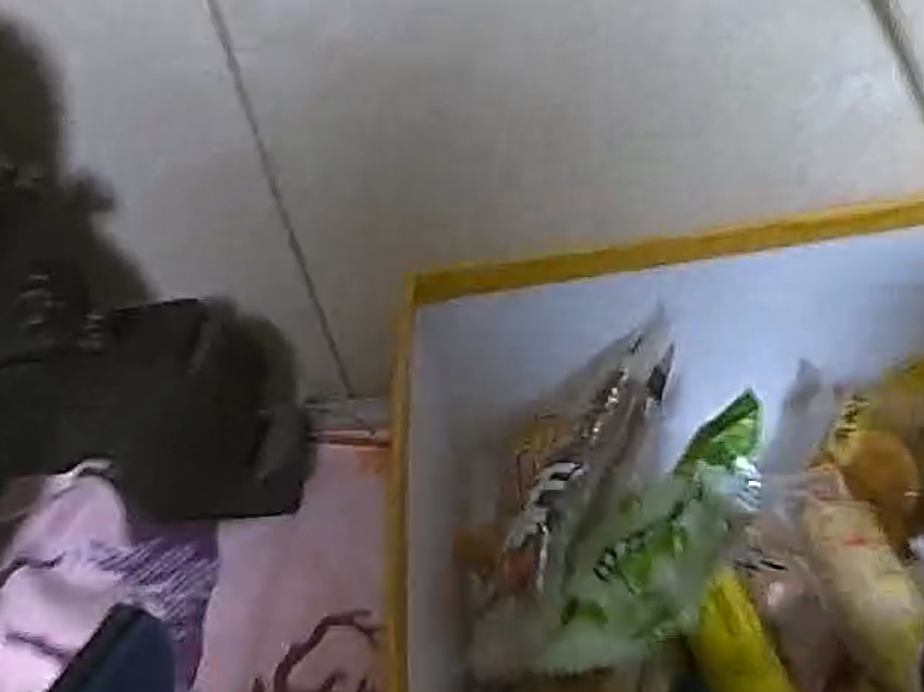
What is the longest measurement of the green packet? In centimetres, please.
11.5
